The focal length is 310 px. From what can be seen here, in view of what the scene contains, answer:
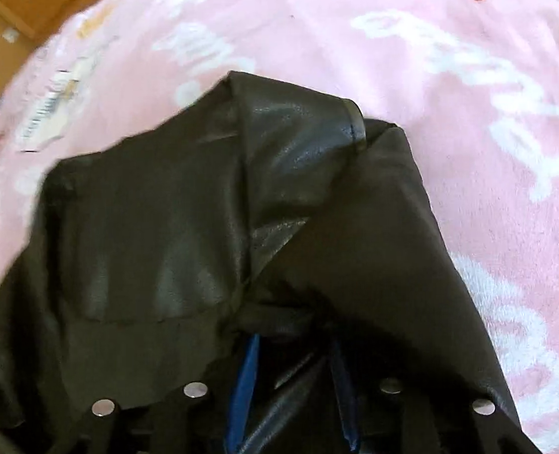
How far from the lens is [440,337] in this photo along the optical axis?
8.3 cm

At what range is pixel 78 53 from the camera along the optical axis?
35.0cm

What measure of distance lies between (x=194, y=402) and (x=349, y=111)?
0.14 m

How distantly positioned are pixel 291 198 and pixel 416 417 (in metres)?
0.11

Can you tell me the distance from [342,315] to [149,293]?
0.340 feet

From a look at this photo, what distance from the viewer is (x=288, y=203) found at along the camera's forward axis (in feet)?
0.47

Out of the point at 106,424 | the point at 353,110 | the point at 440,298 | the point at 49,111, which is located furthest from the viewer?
the point at 49,111

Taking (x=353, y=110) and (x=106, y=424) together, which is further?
(x=353, y=110)

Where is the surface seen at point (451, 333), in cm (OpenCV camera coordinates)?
(5.4, 3.3, 8.2)

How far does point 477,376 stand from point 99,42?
1.685ft

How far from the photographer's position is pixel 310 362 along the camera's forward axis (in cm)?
10.3

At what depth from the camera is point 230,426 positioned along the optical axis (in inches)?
2.59

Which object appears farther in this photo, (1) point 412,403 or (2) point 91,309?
(2) point 91,309

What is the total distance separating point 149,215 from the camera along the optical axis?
0.17m

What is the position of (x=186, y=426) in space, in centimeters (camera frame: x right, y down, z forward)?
(-2.4, 4.9, 6.2)

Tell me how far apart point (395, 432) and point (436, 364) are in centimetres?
2.9

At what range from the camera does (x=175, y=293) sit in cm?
14.8

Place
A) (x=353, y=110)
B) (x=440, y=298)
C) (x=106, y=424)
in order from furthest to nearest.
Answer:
(x=353, y=110) → (x=440, y=298) → (x=106, y=424)

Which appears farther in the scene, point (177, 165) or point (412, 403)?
point (177, 165)

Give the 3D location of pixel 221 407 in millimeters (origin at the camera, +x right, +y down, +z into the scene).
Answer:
(-16, 48, 72)

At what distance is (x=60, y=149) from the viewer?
247 mm

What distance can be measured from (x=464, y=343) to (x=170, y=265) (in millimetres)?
137

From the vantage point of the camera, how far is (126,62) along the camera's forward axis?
259mm
